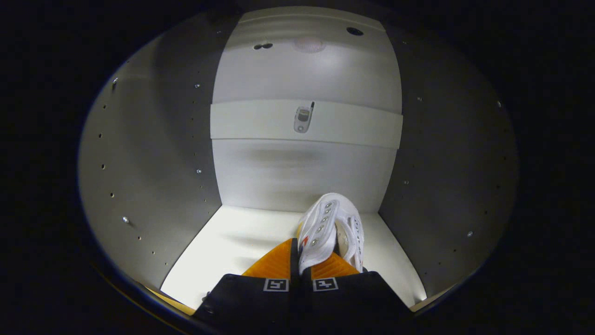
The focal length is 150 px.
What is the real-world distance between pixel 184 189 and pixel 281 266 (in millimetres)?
191

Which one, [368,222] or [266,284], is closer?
[266,284]

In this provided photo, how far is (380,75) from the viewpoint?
0.19 metres

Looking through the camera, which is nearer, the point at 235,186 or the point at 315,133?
the point at 315,133

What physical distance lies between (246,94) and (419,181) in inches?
12.53

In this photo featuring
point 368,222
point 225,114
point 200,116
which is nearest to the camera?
point 200,116

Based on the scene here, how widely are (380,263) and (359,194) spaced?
0.16 m

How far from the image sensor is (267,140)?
24.4 centimetres

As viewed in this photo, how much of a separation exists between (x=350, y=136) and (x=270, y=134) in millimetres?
131

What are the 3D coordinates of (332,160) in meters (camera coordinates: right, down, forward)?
(0.053, -0.026, 0.255)

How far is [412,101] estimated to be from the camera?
17.3 centimetres

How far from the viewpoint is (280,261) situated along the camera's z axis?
0.10 m

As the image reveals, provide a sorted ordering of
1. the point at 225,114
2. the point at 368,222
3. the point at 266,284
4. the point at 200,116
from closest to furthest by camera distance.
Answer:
the point at 266,284 < the point at 200,116 < the point at 225,114 < the point at 368,222

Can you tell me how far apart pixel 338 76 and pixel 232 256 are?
0.35 m

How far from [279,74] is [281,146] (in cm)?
14.5

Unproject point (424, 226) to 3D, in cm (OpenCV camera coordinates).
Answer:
(17.5, 8.6, 14.9)

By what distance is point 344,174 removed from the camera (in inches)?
10.41

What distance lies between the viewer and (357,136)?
0.24 metres

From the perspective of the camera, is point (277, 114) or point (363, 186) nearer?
point (277, 114)

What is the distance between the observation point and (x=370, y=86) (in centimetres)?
20.0

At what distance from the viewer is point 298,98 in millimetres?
216

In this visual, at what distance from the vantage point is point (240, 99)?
21.6 centimetres

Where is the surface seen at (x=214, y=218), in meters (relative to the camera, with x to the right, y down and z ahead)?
(-0.169, 0.100, 0.249)
